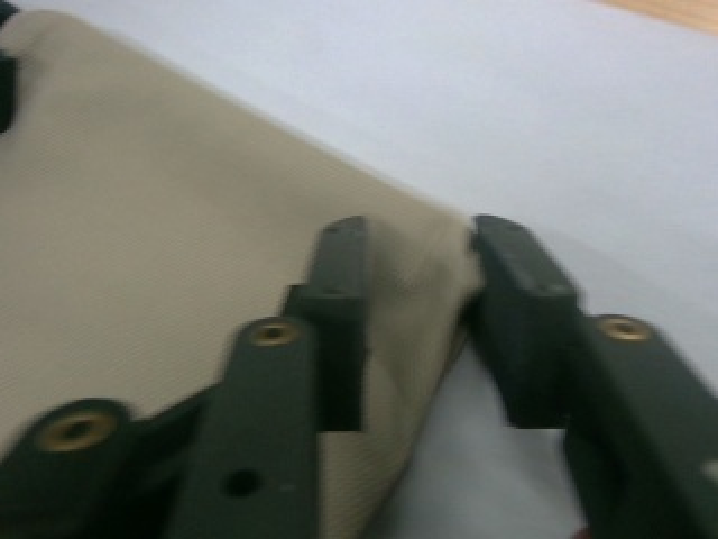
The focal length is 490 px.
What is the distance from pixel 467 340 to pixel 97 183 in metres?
0.104

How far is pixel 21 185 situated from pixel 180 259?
57mm

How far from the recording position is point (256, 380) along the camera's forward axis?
62 millimetres

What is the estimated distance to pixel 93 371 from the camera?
0.104 m

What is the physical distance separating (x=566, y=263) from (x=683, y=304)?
2.5 cm

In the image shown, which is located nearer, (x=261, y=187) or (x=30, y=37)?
(x=261, y=187)

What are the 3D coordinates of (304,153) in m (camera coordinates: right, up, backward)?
(-0.013, 0.028, -0.120)

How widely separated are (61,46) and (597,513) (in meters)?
0.181

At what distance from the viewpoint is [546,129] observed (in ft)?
0.417

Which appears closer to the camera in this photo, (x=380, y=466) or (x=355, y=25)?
(x=380, y=466)

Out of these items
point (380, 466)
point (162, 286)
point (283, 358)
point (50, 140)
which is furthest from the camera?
point (50, 140)

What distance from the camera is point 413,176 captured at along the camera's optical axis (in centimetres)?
12.9

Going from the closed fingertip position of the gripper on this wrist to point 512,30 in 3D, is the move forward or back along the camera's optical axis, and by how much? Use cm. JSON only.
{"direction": "forward", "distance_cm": 3.3}

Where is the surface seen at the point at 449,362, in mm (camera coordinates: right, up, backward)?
(18, -18, -93)

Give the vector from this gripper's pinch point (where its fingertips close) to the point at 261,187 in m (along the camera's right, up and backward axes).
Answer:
(-0.038, 0.026, -0.007)

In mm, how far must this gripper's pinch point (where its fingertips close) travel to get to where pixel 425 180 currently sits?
34

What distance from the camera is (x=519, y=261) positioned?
81mm

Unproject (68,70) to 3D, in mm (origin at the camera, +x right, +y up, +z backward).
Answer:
(-86, 59, -149)

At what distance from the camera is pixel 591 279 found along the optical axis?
0.108 meters

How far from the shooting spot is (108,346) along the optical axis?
4.15 inches

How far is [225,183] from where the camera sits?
123 mm

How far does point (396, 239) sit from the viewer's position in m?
0.102

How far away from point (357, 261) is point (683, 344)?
0.234 feet

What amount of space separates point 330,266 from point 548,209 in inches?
2.48

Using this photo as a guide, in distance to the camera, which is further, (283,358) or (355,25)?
(355,25)

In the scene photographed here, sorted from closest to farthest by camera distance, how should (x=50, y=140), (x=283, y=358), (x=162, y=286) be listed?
(x=283, y=358) < (x=162, y=286) < (x=50, y=140)

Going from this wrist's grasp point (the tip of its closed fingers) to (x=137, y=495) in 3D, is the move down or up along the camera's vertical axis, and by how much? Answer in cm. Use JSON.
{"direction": "down", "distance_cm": 2.0}
